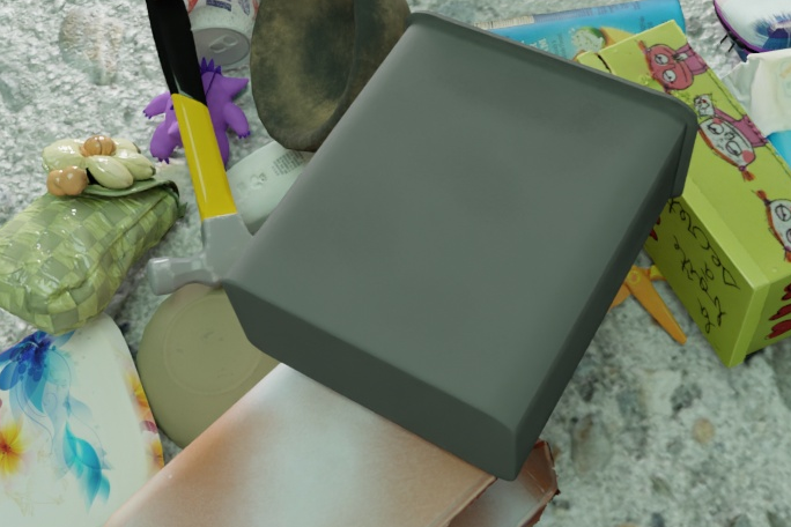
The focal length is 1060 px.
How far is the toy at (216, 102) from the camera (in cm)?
92.3
